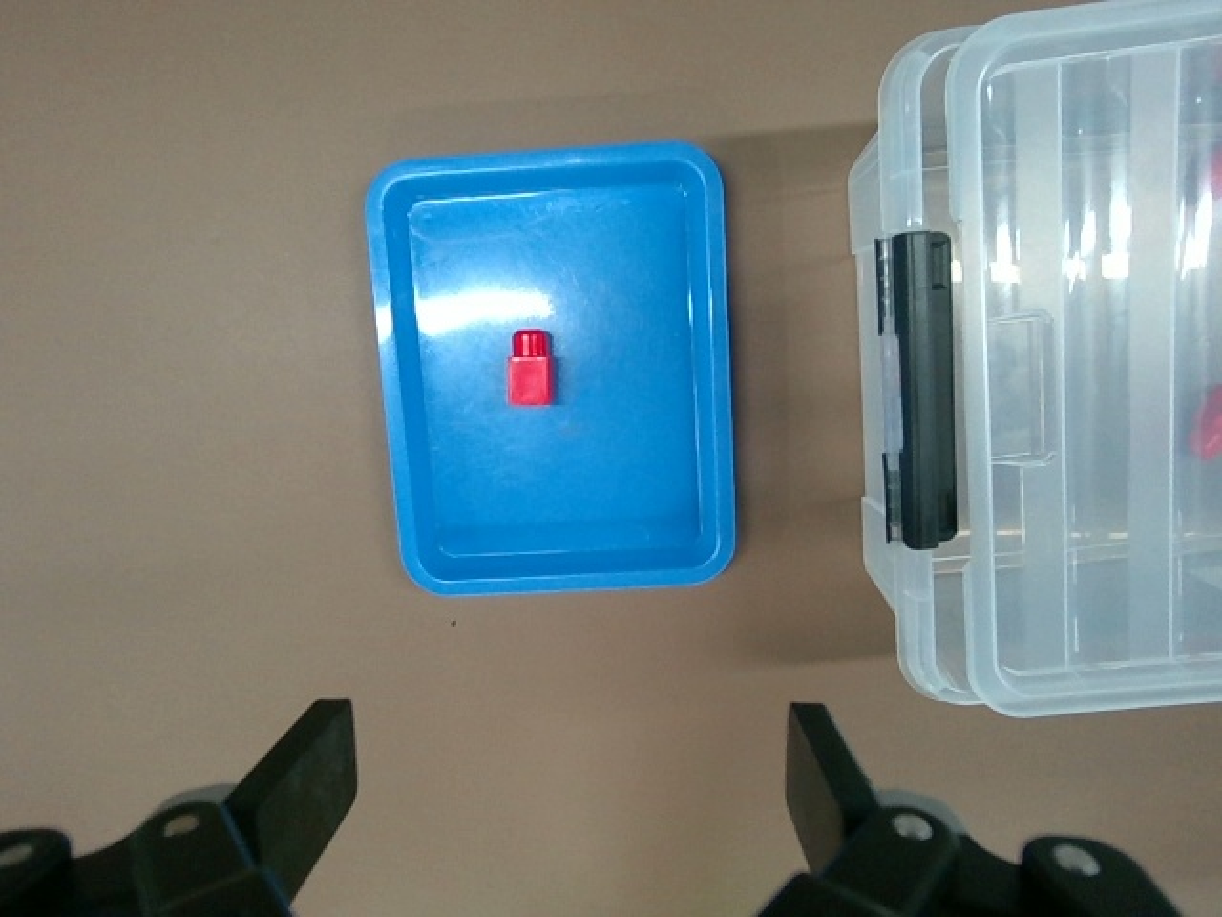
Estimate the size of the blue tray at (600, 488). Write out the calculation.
Real span: about 32.8 cm
Opposite edges: (542, 150), (562, 589)
Span in pixels = sqrt((562 - 542)^2 + (589 - 150)^2) = 439 px
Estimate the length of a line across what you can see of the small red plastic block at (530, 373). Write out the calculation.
Real span: about 5.8 cm
Opposite edges: (530, 329), (530, 405)
Span in pixels = 405 - 329 = 76 px
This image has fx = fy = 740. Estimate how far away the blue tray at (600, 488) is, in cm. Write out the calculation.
Depth = focal length * real span / span in pixels = 740 * 32.8 / 439 = 55.3 cm
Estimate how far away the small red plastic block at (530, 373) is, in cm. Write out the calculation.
Depth = focal length * real span / span in pixels = 740 * 5.8 / 76 = 56.5 cm
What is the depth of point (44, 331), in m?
0.59
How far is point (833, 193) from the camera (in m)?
0.56
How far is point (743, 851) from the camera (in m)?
0.65
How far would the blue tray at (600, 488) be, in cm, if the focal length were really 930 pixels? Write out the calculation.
Depth = focal length * real span / span in pixels = 930 * 32.8 / 439 = 69.5 cm
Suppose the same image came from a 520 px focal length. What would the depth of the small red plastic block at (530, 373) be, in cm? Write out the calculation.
Depth = focal length * real span / span in pixels = 520 * 5.8 / 76 = 39.7 cm
